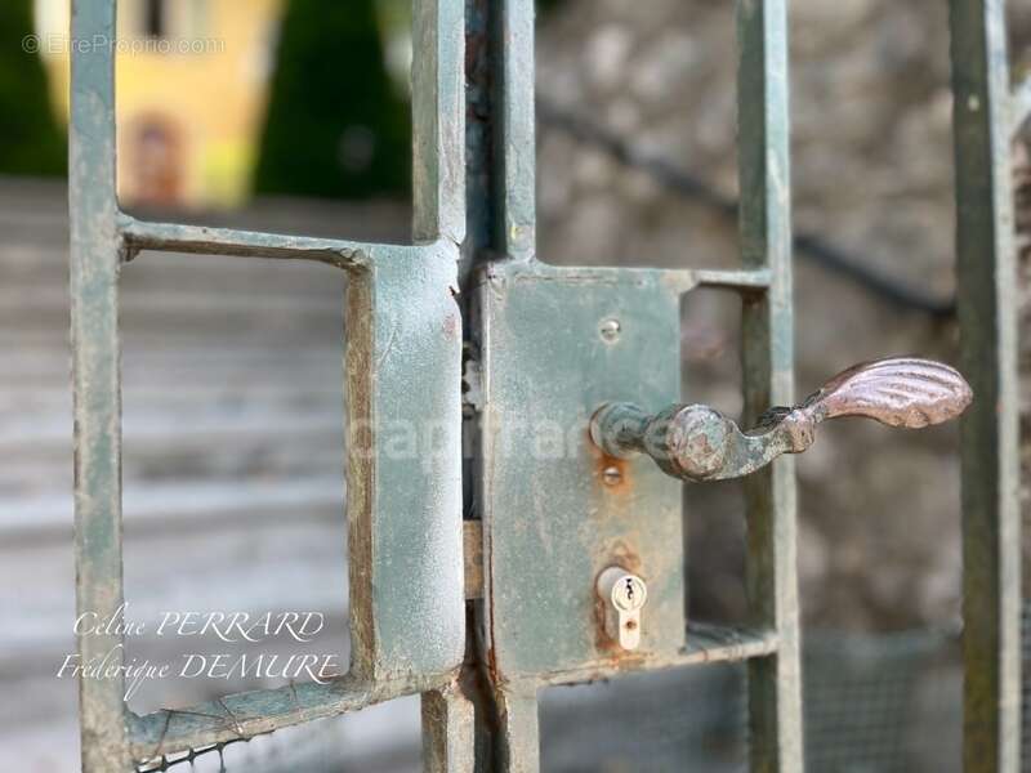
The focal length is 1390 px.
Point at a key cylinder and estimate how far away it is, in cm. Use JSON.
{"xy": [623, 606], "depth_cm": 55.2}
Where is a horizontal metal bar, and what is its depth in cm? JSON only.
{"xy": [262, 714], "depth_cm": 50.1}
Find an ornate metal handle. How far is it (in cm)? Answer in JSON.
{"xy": [781, 427], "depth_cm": 52.0}
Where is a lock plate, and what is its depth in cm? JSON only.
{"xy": [568, 476], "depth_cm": 55.1}
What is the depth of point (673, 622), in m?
0.57
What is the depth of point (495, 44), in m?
0.56
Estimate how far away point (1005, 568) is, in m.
0.63
